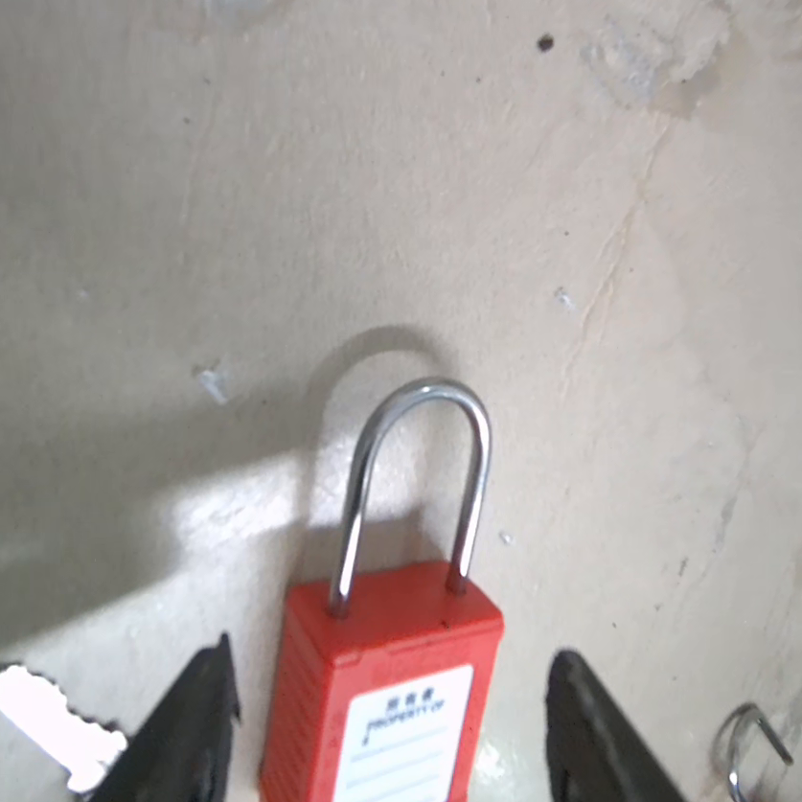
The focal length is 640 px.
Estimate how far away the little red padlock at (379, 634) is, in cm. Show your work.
Physical span ≈ 4.1 cm
Edge pixels: (284, 621), (495, 652)
Span in the image = √((495 - 284)² + (652 - 621)²) = 213 px
Depth = focal length × physical span / span in the image = 640 × 4.1 / 213 = 12.3 cm
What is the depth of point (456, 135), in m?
0.118
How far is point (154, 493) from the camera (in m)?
0.105
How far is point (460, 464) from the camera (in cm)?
13.7
